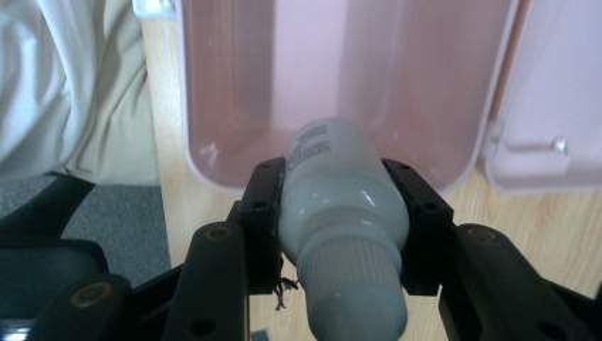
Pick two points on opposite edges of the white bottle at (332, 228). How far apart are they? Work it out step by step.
Actual size ≈ 3.2 cm
Edges: (278, 228), (406, 230)
Size in the image = √((406 - 278)² + (230 - 228)²) = 128 px
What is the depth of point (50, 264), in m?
0.30
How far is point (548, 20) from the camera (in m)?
0.22
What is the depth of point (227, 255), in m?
0.06
